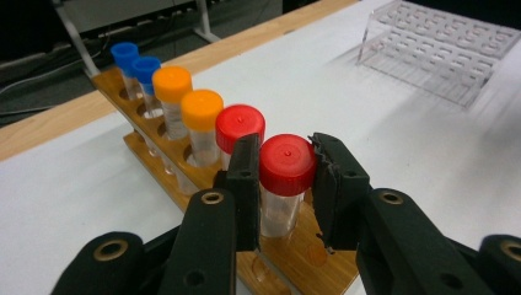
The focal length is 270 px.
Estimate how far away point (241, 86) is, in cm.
35.9
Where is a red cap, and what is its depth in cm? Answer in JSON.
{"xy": [240, 122], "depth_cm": 10.3}
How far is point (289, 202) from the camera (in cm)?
9.6
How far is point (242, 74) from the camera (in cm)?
37.9
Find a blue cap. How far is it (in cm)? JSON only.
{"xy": [123, 51], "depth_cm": 17.8}
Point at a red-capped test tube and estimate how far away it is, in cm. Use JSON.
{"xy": [288, 162], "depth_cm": 9.1}
